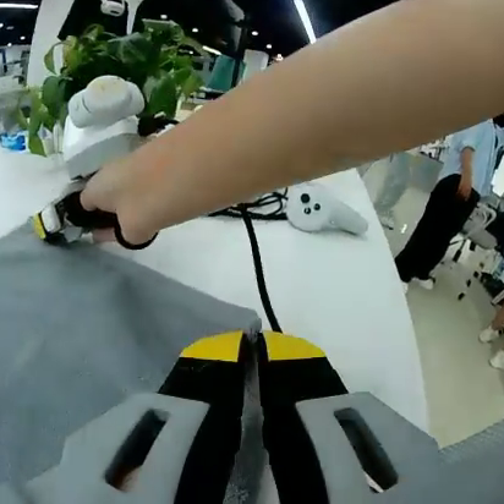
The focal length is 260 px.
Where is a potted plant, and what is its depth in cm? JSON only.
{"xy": [153, 58], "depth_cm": 36.7}
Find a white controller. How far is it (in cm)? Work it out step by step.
Location: (313, 209)
Edge pixels: (286, 206), (352, 209)
Apparent size = sqrt((352 - 286)^2 + (209 - 206)^2) = 66 px
Actual size: about 10.4 cm
Distance = focal length * actual size / apparent size = 260 * 10.4 / 66 = 41.0 cm
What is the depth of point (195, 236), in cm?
30.7
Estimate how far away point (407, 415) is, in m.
0.135
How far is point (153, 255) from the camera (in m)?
0.256
